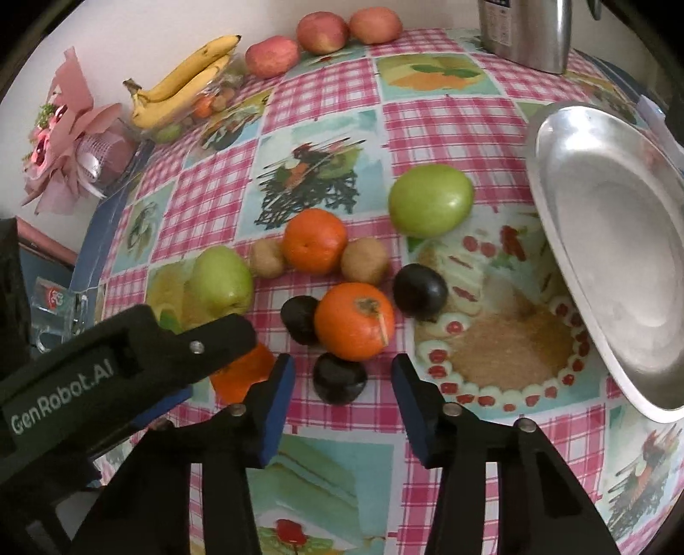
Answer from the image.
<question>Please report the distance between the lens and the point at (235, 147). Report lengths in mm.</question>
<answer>I'd say 232 millimetres.</answer>
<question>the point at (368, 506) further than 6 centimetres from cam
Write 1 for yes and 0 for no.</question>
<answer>1</answer>
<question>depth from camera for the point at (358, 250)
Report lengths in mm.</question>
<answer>Close to 129 millimetres.</answer>
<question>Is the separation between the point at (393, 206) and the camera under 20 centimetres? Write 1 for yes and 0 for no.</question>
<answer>1</answer>
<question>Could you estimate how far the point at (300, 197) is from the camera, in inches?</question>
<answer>Maybe 7.1 inches.</answer>
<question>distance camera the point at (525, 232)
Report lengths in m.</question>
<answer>It's 0.124 metres away.</answer>
